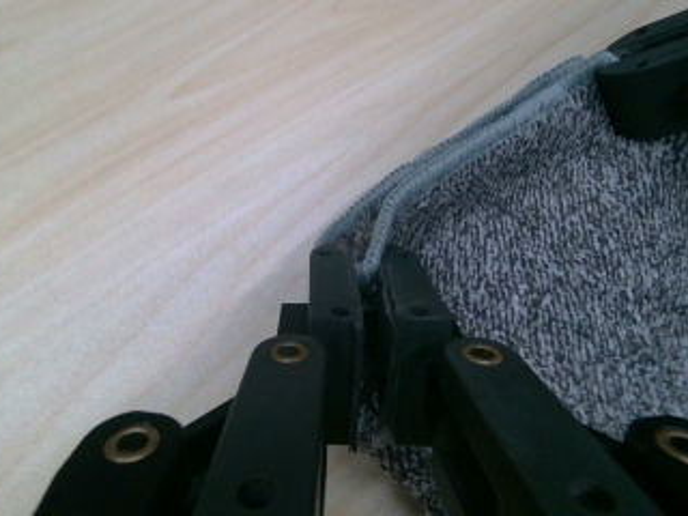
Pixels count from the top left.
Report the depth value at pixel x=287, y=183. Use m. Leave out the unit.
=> 0.15
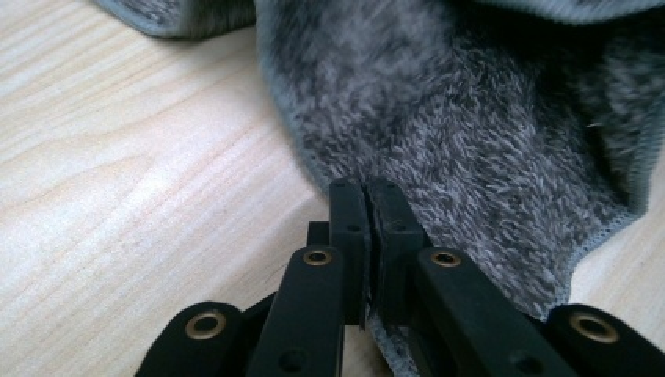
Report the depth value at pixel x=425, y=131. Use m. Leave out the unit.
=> 0.11
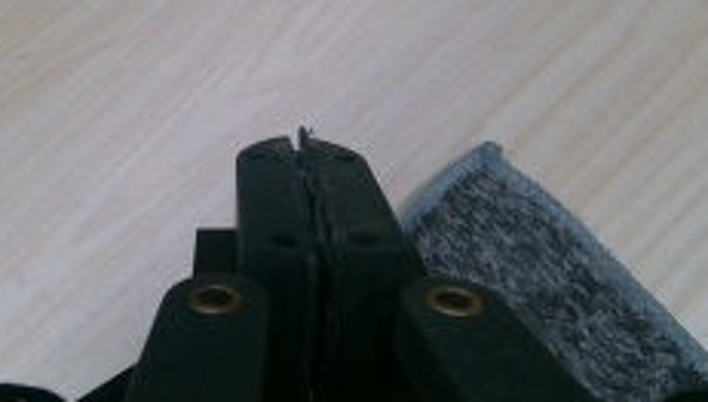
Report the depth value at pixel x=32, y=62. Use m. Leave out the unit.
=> 0.23
